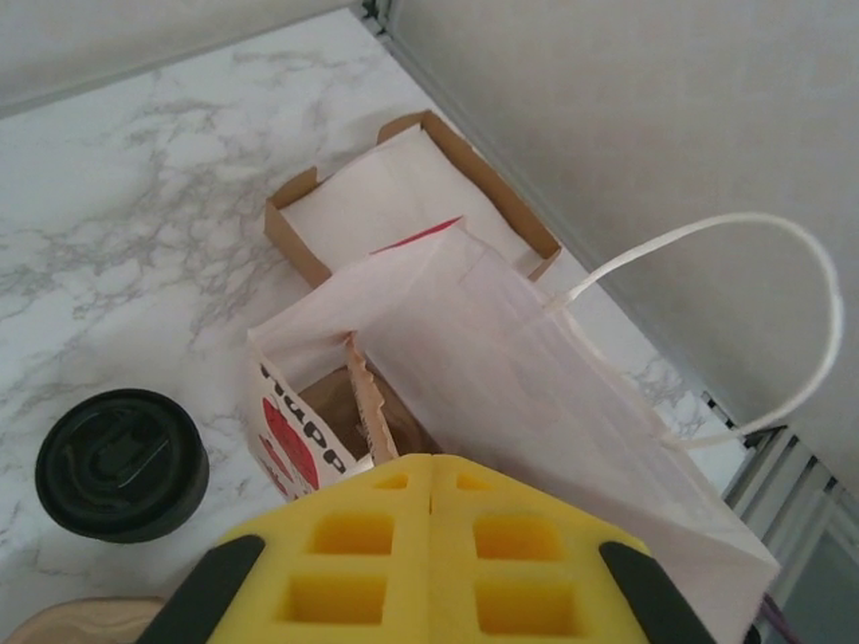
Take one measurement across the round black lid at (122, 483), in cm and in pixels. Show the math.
Actual size ~ 9.1 cm
Edges: (122, 389), (122, 542)
Size in pixels = 542 - 389 = 153 px
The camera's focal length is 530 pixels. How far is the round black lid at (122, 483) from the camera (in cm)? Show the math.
Distance = focal length * actual size / size in pixels = 530 * 9.1 / 153 = 31.5 cm
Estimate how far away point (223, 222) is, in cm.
48.9
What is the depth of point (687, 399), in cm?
57.0
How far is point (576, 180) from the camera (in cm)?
62.8
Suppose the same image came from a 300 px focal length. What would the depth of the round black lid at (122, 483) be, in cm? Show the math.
Distance = focal length * actual size / size in pixels = 300 * 9.1 / 153 = 17.8 cm
